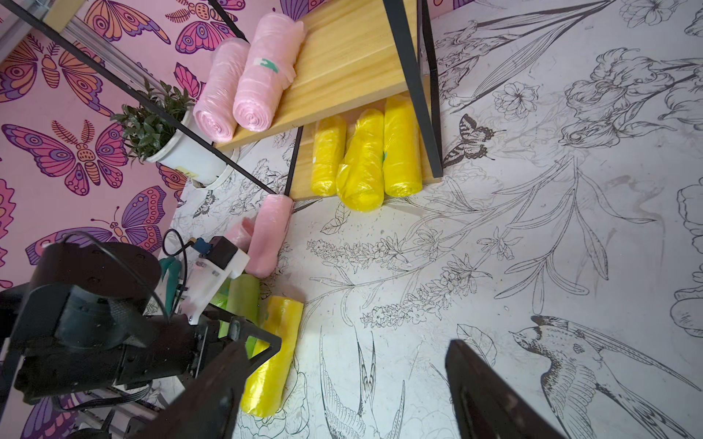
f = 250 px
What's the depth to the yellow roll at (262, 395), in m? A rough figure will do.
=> Around 0.32 m.
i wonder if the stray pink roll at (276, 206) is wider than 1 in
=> yes
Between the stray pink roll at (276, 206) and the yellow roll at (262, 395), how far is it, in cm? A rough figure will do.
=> I'd say 27 cm.
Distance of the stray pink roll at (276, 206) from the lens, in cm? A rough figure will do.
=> The depth is 45 cm.
